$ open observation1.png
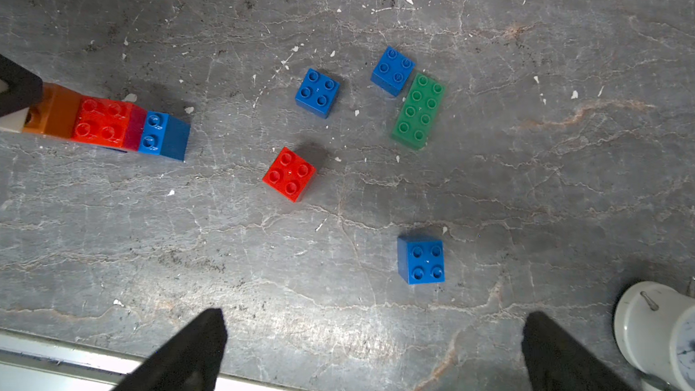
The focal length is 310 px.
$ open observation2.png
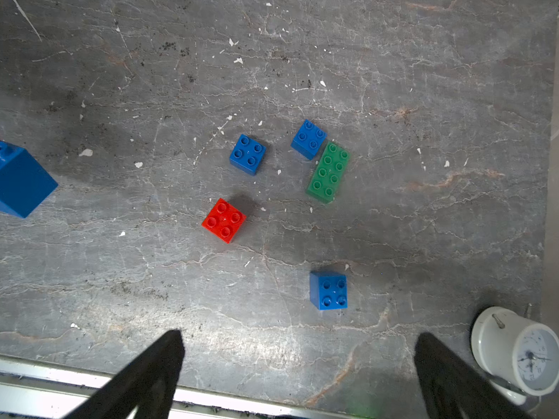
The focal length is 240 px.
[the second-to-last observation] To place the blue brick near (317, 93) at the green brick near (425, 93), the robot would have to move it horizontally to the right in the image.
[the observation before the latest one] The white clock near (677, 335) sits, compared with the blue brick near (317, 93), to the right in the photo.
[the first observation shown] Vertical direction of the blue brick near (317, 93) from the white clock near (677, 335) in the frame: up
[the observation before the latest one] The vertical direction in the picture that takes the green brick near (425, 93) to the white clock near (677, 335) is down.
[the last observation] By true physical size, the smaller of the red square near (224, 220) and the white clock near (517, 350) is the red square.
